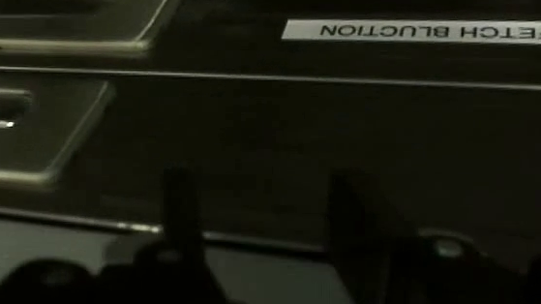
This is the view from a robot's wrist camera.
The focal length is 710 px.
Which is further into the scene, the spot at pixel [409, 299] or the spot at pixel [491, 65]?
the spot at pixel [491, 65]

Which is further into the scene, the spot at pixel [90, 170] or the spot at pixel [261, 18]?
the spot at pixel [261, 18]

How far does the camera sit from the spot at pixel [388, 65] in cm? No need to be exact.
21cm

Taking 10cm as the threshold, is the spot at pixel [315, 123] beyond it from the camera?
yes

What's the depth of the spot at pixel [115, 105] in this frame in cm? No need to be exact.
21cm

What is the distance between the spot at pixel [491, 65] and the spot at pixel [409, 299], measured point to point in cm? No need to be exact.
10cm

